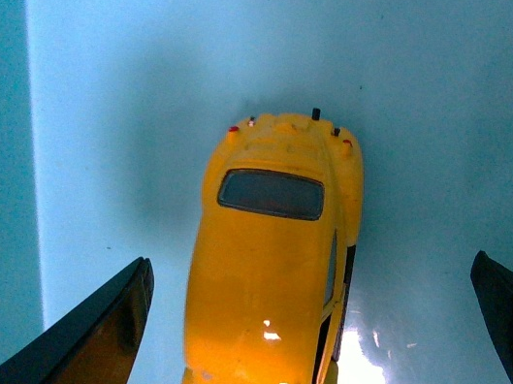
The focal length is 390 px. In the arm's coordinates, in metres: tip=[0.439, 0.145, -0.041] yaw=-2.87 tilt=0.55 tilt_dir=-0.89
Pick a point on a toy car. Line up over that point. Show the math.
Toy car: at (274, 248)
Where the gripper would land: (305, 260)
Error right in the image ≈ -0.006 m
Error up in the image ≈ 0.006 m
Image right, in the arm's axes = (cos(yaw), sin(yaw)) = (cos(-2.87), sin(-2.87)) = (-0.963, -0.268)
Image up, in the arm's axes = (-sin(yaw), cos(yaw)) = (0.268, -0.963)
Move = error right × image right + error up × image up = -0.006 × (-0.963, -0.268) + 0.006 × (0.268, -0.963) = (0.007, -0.004) m
Goal = tip + move = (0.439, 0.145) + (0.007, -0.004) = (0.446, 0.141) m
Length of the move = √(0.007² + (-0.004)²) = 0.008 m
Already lined up (within 0.02 m)? 0.008 < 0.02, so yes
